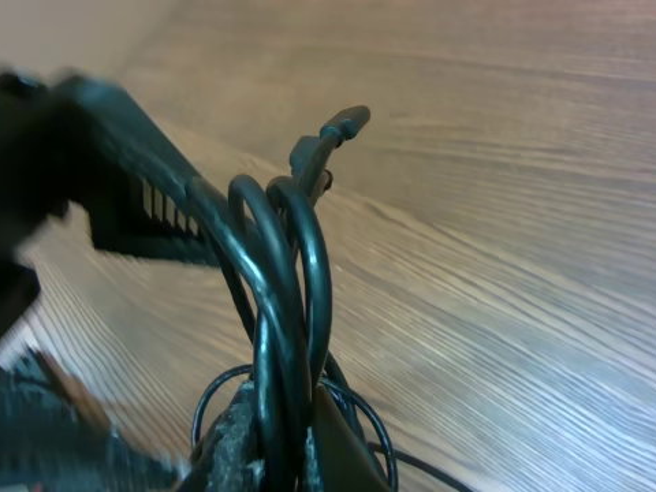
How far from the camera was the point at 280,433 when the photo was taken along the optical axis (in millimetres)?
72

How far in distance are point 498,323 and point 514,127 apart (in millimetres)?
210

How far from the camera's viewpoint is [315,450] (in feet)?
0.22

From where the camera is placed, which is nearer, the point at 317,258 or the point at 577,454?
the point at 317,258

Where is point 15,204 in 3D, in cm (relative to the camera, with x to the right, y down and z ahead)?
(-9.3, -1.2, 12.5)

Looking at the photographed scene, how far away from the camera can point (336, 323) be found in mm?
417

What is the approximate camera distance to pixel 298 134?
575 mm

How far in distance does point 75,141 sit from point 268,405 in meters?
0.11

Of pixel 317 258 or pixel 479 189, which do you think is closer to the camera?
pixel 317 258

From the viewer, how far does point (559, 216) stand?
1.293 feet

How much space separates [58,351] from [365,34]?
59.6 centimetres

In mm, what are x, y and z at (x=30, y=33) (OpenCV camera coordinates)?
(-544, -389, 767)

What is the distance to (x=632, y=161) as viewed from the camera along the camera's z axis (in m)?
0.40

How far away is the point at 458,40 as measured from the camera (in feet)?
1.82

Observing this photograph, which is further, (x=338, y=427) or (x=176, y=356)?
(x=176, y=356)

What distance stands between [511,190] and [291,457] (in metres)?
0.40

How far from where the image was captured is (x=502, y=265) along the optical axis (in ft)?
1.28

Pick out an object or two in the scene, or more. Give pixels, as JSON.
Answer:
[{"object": "cables", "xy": [276, 275]}]
